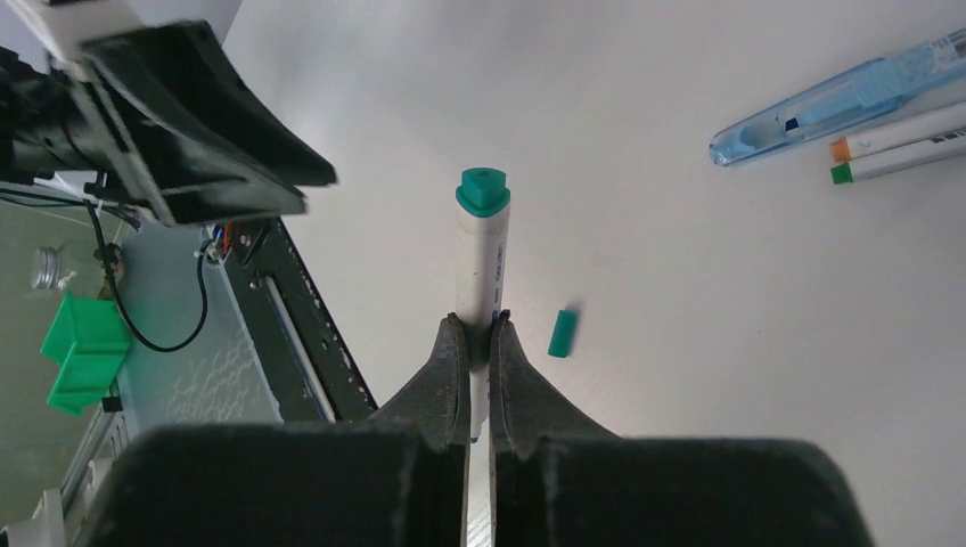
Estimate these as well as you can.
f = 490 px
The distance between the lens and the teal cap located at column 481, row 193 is 11 cm.
